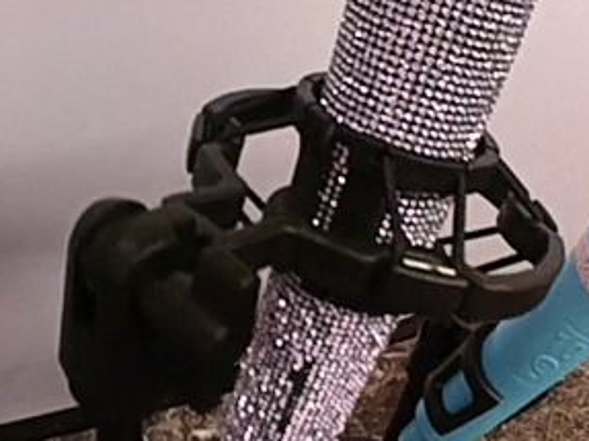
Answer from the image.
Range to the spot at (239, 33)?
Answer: 372 millimeters
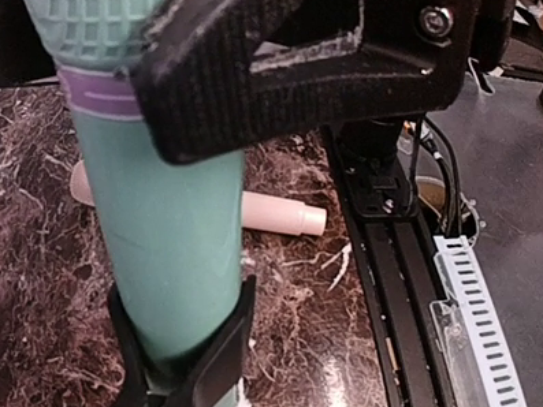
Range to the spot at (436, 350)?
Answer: 366 millimeters
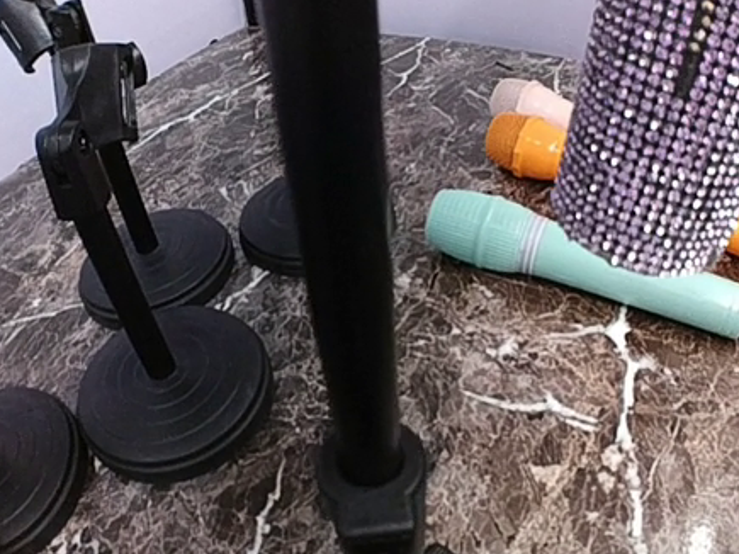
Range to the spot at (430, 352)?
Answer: 313 millimeters
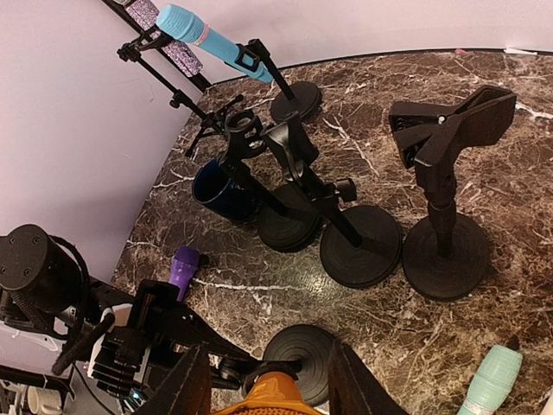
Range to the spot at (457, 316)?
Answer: 270 millimeters
